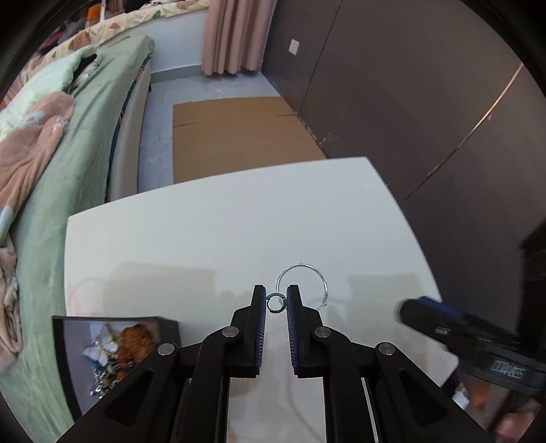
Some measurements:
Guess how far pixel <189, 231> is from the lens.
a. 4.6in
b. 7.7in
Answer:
b
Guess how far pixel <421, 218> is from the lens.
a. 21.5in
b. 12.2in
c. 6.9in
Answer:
a
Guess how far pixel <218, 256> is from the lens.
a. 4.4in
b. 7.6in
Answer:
b
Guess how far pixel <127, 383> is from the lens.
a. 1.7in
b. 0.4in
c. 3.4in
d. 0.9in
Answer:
a
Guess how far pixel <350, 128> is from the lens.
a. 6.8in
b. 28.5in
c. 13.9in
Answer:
b
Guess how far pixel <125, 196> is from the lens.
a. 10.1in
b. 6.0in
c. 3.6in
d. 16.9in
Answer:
d
